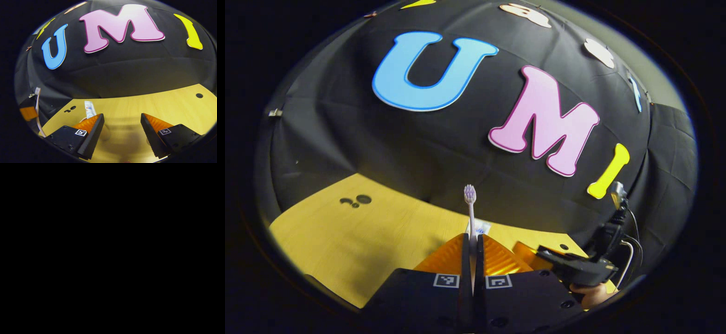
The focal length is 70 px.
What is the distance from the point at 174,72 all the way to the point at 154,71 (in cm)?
12.1

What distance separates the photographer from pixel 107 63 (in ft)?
1.08

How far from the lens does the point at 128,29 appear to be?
8.58 inches

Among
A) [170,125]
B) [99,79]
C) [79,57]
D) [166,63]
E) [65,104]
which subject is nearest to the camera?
[170,125]

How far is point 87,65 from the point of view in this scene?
353 mm

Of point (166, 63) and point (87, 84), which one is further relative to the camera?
point (87, 84)

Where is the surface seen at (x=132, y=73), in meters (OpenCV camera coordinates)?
(0.114, -0.042, 0.335)

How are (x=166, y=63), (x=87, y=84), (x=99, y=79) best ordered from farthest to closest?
(x=87, y=84) → (x=99, y=79) → (x=166, y=63)

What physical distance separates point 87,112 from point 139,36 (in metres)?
0.36

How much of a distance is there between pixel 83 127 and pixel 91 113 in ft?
0.37

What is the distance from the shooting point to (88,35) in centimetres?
25.8

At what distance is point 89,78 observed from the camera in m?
0.40

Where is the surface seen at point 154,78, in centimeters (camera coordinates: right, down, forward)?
(23.0, -2.1, 31.8)

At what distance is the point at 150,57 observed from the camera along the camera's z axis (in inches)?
10.42

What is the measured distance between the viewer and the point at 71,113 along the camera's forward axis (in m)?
0.40

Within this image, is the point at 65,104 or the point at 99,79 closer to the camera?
the point at 99,79

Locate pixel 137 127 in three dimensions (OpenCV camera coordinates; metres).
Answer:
(0.102, 0.197, 0.206)

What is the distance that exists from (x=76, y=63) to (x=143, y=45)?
339 millimetres

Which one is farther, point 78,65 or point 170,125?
point 78,65

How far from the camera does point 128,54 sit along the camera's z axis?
0.930 ft

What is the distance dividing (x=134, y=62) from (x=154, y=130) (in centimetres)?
29.9

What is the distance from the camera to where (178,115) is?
15.3 centimetres

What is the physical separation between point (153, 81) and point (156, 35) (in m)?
0.27
